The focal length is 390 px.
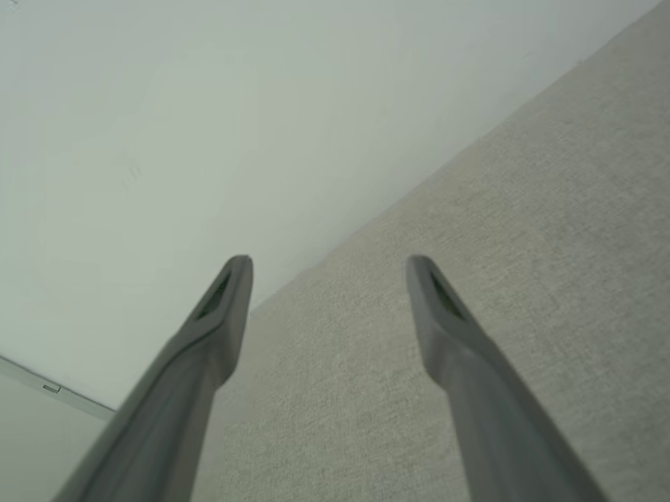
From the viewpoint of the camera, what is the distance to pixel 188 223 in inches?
25.97

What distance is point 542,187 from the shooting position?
0.892 feet

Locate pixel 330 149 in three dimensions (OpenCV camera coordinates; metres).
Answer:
(-0.008, -0.153, 0.581)

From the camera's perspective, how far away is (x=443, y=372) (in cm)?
8.3

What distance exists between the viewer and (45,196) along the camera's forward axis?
639 millimetres

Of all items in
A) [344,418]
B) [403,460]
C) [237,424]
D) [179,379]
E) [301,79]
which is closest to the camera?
[179,379]

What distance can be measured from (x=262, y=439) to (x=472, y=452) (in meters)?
0.29

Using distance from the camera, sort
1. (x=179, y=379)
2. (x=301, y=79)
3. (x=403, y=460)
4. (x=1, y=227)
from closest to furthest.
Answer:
(x=179, y=379)
(x=403, y=460)
(x=301, y=79)
(x=1, y=227)

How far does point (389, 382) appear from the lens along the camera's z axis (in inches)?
10.07

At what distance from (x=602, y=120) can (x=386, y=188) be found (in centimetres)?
35.8

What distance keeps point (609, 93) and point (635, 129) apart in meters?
0.06

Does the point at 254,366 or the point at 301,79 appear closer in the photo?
the point at 254,366

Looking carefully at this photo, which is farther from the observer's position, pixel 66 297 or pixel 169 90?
pixel 66 297

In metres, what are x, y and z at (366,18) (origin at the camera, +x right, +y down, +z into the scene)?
(0.040, -0.294, 0.485)

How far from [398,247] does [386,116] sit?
0.885 ft

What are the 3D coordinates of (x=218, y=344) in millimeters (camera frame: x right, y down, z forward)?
(-25, 20, 81)

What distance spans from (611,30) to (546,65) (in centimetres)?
8.3

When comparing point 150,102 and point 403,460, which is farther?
point 150,102

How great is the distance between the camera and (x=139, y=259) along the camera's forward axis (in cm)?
70.8

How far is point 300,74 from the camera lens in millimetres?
522

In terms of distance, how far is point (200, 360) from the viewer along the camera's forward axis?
0.08m

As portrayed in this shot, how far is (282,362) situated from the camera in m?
0.37

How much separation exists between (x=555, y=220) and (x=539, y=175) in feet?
0.17
